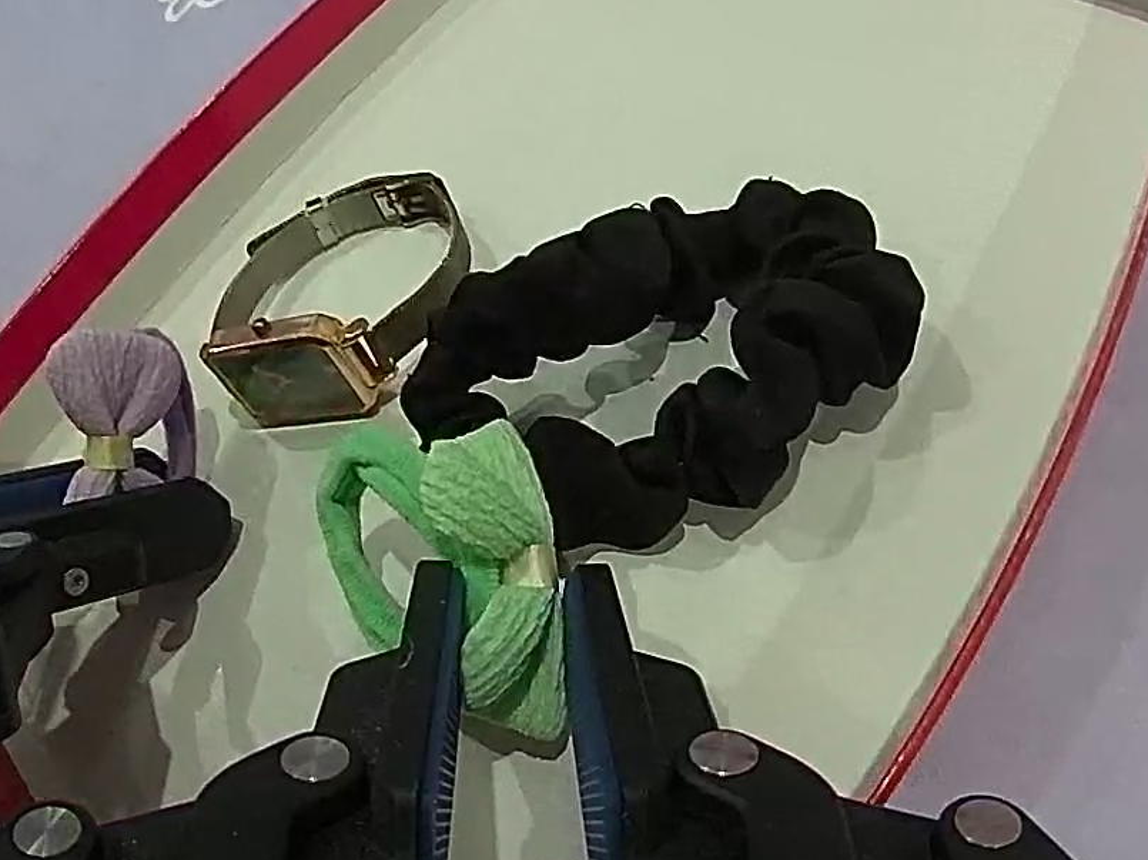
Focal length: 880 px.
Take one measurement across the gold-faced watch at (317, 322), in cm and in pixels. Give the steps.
Real span ≈ 6.7 cm
Edges: (255, 421), (411, 174)
Apparent span = sqrt((411 - 255)^2 + (421 - 174)^2) = 292 px
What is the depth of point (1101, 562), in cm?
11.1
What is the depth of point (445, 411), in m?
0.145
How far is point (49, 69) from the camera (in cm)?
30.4
